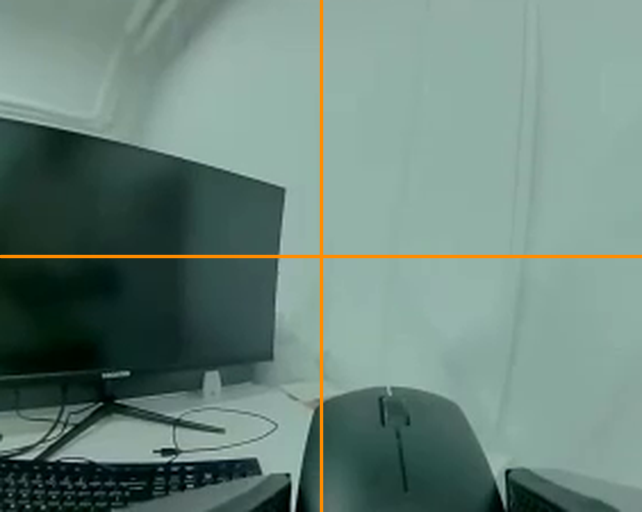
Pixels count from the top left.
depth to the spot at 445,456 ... 3.4 in
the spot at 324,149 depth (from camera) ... 42.5 in
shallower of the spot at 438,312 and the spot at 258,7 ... The spot at 438,312
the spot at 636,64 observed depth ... 17.7 in
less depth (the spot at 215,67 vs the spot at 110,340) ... The spot at 110,340
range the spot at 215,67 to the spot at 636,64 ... 84.3 in
